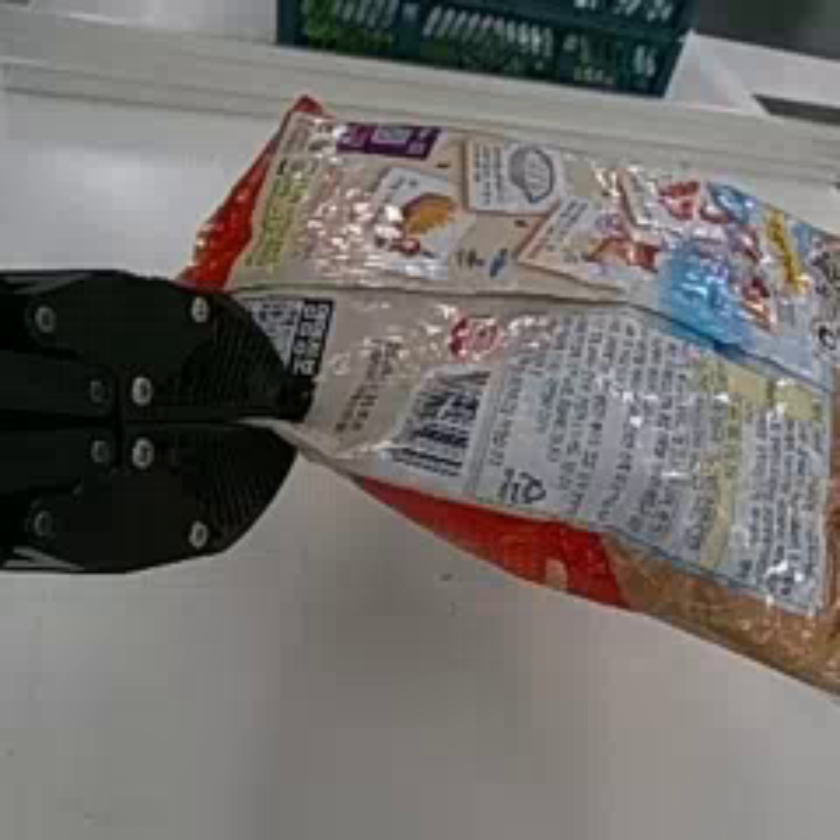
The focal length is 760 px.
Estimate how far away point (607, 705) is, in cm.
26.3
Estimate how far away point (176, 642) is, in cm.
24.4
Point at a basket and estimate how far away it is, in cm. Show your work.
Position in the image: (603, 43)
Endpoints: (313, 47), (680, 47)
Size in pixels = 680 - 313 = 367 px
Physical size ≈ 26.9 cm
Depth = focal length · physical size / size in pixels = 760 · 26.9 / 367 = 55.7 cm
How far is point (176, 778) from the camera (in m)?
0.215
